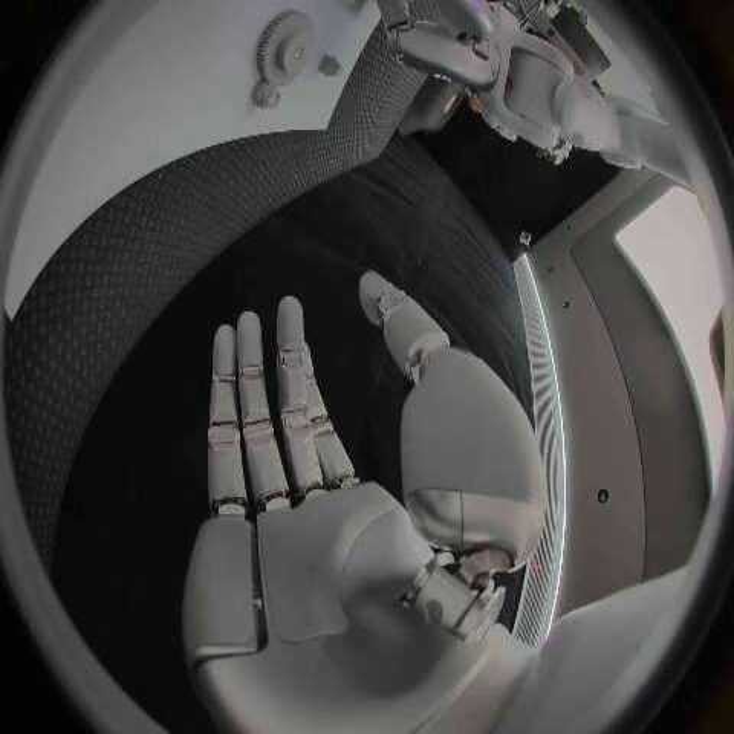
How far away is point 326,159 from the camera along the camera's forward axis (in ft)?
1.05

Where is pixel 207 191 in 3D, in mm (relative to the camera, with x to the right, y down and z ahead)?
(-154, -140, 143)

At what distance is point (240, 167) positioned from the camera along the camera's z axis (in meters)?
0.16

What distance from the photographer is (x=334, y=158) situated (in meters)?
0.34

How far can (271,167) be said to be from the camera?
8.22 inches

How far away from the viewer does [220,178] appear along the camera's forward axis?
5.85 inches

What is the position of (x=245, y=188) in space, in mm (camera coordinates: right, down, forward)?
(-142, -175, 194)

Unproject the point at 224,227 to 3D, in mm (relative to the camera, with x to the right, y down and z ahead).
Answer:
(-172, -141, 203)

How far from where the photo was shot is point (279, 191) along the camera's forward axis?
0.869 feet

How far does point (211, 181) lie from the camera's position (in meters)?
0.14

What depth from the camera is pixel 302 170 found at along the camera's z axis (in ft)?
0.91

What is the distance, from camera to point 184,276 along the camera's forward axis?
0.18 m
